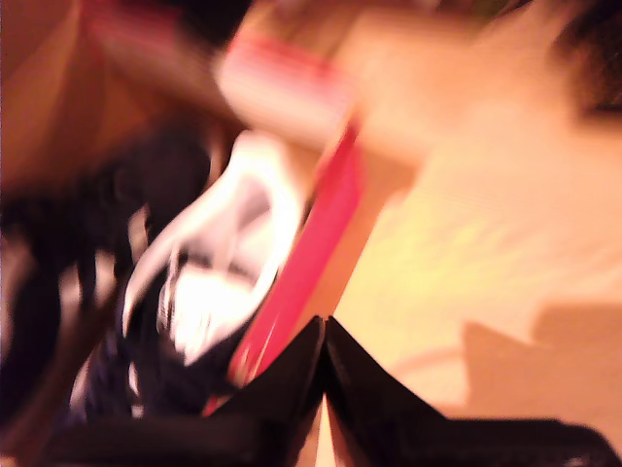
Question: Is distance camera to the spot at pixel 267,189 smaller than 20 inches?
Answer: yes

Question: The shoe at pixel 209,293 closer than 5 inches to the lens?
Answer: no

Question: Out of the spot at pixel 395,121 and the spot at pixel 83,17, which one is the farther away? Tell me briefly.
Answer: The more distant is the spot at pixel 395,121.

Question: Find the distance between the spot at pixel 597,335 and the camera. I need it in inches. Round it. Tell me briefly.
Answer: About 11 inches.

Question: Using depth, how far is the spot at pixel 395,121 from the shoe at pixel 209,293 (inches)? Round it. Tell me briefly.
Answer: I'd say 9 inches.

Question: Compare the depth of the spot at pixel 132,395 and the spot at pixel 484,231. Which is farther? Tell me briefly.
Answer: The spot at pixel 484,231 is further away.

Question: Estimate the distance from the camera to the spot at pixel 197,374. I need it in inches. Round it. Tell me briefly.
Answer: I'd estimate 8 inches.

